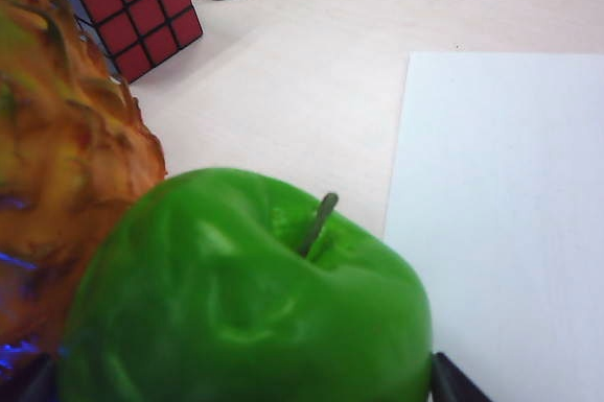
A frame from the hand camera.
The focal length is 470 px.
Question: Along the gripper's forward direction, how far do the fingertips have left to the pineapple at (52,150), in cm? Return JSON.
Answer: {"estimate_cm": 2.7}

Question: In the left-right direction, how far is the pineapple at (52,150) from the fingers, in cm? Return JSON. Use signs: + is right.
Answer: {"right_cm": -4.2}

